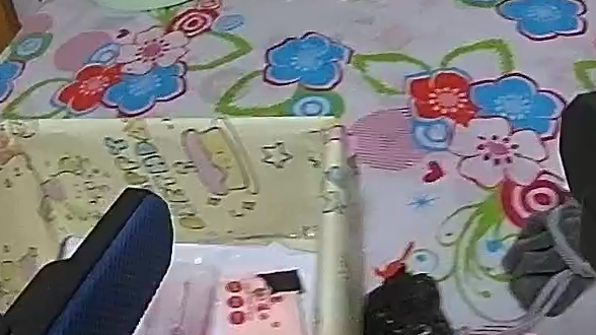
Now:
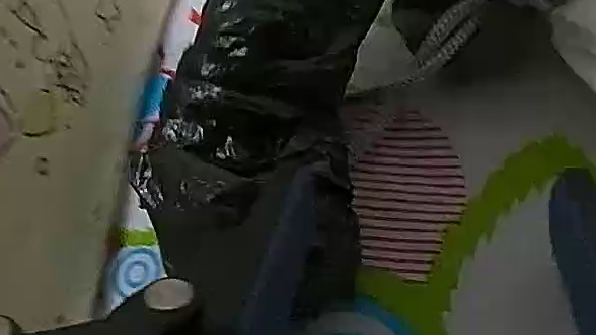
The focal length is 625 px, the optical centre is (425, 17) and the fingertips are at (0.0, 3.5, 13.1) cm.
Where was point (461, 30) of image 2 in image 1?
[556, 292]
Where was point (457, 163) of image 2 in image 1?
out of view
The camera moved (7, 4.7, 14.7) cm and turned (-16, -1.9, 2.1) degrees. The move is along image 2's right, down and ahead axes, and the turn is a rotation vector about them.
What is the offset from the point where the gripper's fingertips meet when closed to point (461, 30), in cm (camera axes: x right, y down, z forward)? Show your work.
In image 1: (556, 292)
Lens distortion: too large to triangulate
Estimated depth ~ 16.8 cm
Right of the camera = (x - centre x) * depth / focal length = (461 - 425) * 16.8 / 625 = 1.0 cm
Down from the camera = (y - centre y) * depth / focal length = (30 - 17) * 16.8 / 625 = 0.3 cm
From the fingertips = (right, down, depth) - fingertips = (1.0, 0.3, 16.8) - (0.0, 3.5, 13.1) = (1.0, -3.2, 3.7) cm
Between the fingers? no
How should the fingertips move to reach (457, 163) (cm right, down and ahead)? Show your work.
In image 1: out of view, so can't triangulate
Estimated depth ~ 16.6 cm
Right of the camera = (x - centre x) * depth / focal length = (457 - 425) * 16.6 / 625 = 0.8 cm
Down from the camera = (y - centre y) * depth / focal length = (163 - 17) * 16.6 / 625 = 3.9 cm
From the fingertips = (right, down, depth) - fingertips = (0.8, 3.9, 16.6) - (0.0, 3.5, 13.1) = (0.8, 0.4, 3.5) cm
Between the fingers? no
